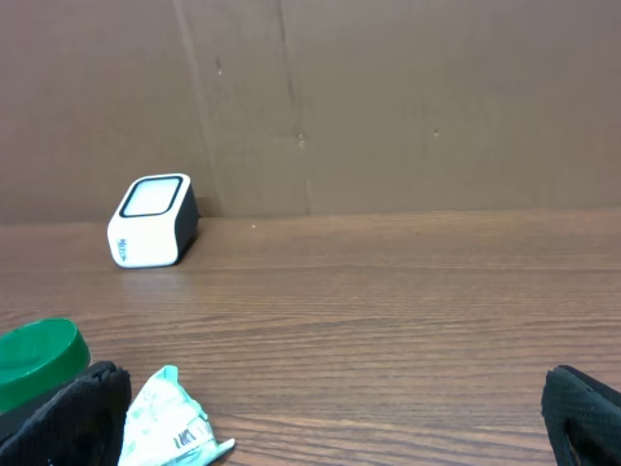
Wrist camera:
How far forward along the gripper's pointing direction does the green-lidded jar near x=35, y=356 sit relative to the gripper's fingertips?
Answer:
That'd be 142mm.
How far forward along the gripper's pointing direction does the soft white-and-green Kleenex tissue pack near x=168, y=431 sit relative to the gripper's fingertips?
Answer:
That'd be 124mm.
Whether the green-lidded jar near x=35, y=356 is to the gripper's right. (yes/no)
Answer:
No.
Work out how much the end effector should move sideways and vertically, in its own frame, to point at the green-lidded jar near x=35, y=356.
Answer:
It's 204mm left and 118mm down.
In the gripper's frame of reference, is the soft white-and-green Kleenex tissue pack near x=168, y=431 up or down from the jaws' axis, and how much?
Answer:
Go 164mm down.
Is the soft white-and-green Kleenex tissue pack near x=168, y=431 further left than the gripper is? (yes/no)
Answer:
Yes.
